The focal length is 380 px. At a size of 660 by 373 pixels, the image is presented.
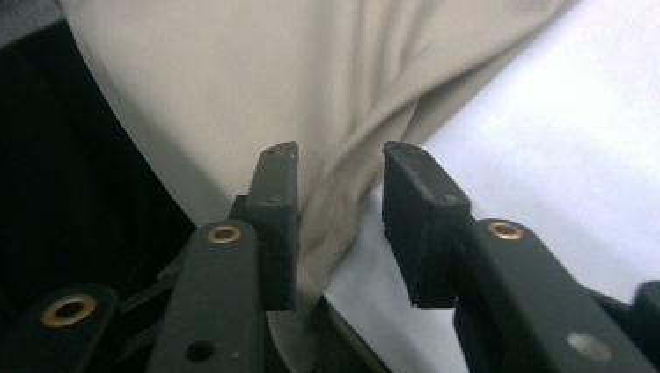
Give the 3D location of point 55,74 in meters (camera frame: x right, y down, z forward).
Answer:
(-0.201, -0.082, 0.269)

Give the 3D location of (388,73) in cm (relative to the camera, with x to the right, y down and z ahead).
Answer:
(1.8, -3.6, 12.1)

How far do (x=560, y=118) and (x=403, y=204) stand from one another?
8.1 cm

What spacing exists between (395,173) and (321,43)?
2.48 inches

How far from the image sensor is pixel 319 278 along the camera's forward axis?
3.84 inches

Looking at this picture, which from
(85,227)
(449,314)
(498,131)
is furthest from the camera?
(85,227)

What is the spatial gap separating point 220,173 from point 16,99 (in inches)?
9.73

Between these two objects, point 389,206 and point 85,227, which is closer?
point 389,206

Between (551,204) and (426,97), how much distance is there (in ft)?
0.162

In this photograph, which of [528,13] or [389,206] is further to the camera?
[528,13]

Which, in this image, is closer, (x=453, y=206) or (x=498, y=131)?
(x=453, y=206)

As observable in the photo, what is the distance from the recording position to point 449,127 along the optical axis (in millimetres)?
115

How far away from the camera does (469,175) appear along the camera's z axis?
4.54 inches

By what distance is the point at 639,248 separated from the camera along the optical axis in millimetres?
110

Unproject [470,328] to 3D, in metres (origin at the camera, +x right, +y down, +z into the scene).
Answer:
(0.025, 0.025, 0.068)

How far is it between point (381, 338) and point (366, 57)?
0.282ft

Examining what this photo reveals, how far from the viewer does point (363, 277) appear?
0.325 ft

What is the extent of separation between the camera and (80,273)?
0.231 m

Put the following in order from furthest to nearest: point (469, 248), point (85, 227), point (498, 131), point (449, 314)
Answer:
point (85, 227)
point (498, 131)
point (449, 314)
point (469, 248)

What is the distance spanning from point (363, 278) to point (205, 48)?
9.4cm

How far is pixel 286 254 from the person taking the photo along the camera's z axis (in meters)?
0.076

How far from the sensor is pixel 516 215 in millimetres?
114

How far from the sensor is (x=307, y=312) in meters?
0.098
